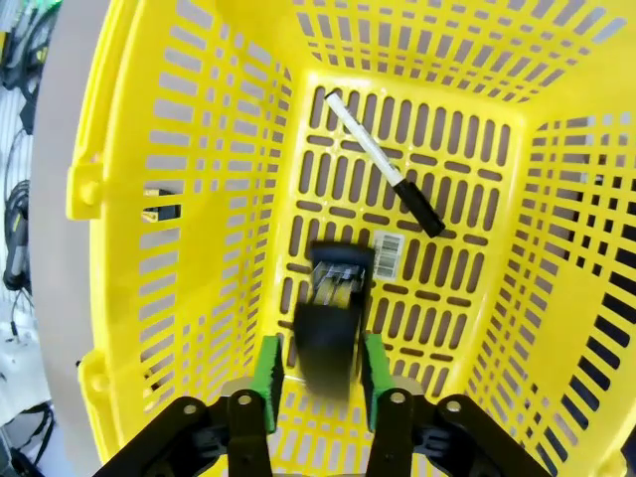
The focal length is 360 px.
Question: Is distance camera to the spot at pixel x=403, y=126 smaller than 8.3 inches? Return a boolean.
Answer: False

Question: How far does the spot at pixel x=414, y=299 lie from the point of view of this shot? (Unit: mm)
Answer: 292 millimetres.

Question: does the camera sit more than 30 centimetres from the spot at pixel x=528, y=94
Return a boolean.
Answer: False

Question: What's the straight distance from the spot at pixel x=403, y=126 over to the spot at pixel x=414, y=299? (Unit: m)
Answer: 0.141 metres.

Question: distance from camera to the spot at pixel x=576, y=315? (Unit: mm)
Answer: 163 millimetres.

